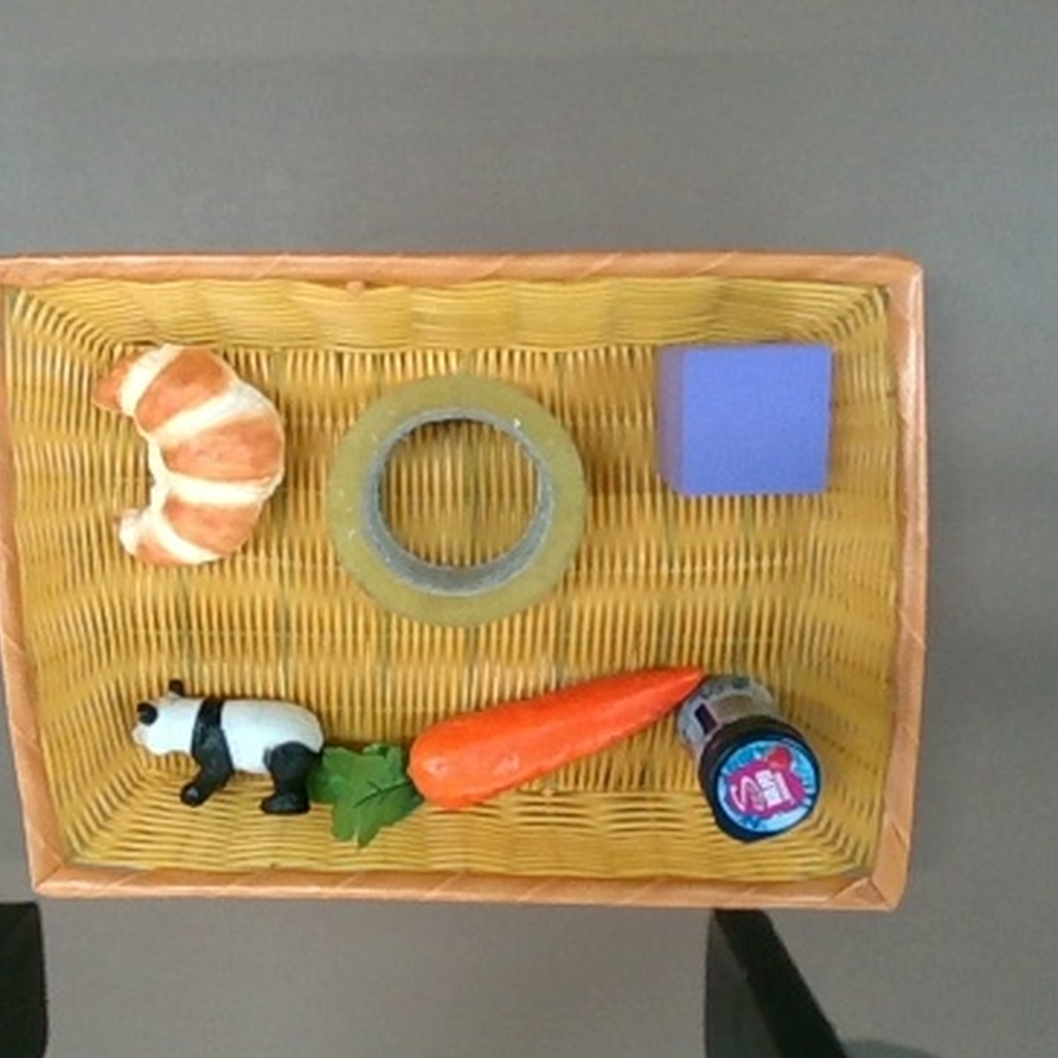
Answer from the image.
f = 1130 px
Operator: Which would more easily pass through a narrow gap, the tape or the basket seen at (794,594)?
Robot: the tape
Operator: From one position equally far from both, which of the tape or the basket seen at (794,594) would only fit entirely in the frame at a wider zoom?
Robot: the basket
